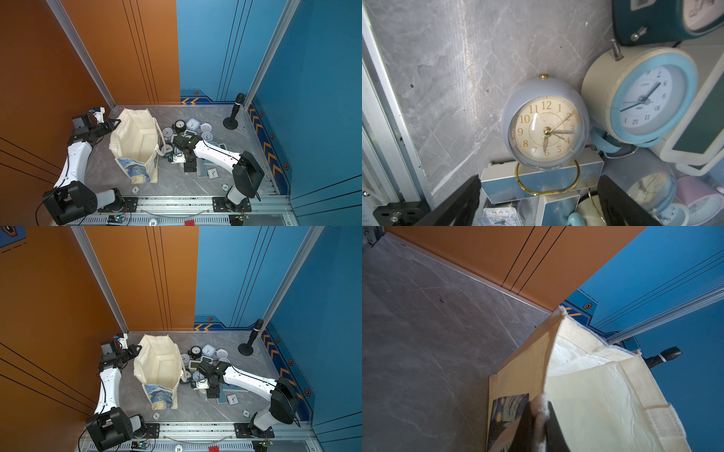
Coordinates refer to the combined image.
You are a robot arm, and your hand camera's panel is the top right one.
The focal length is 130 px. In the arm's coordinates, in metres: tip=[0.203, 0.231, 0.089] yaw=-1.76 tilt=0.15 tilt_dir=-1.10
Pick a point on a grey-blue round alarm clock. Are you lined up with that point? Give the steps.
Grey-blue round alarm clock: at (546, 129)
Spot straight below the gripper: (536, 150)
Error right in the picture ~ 0.009 m
Error up in the picture ~ 0.023 m
Picture right, in the arm's axes = (cos(yaw), sin(yaw)) = (cos(-1.76), sin(-1.76)) = (-0.188, -0.982)
Picture up, in the arm's axes = (-sin(yaw), cos(yaw)) = (0.982, -0.188)
Move = error right * picture right + error up * picture up = 0.009 * (-0.188, -0.982) + 0.023 * (0.982, -0.188) = (0.021, -0.013) m
Goal = tip + move = (0.203, 0.231) + (0.021, -0.013) = (0.224, 0.218) m
Length of the move = sqrt(0.021**2 + (-0.013)**2) = 0.025 m
Lined up (within 0.02 m)? 0.025 >= 0.02, so no
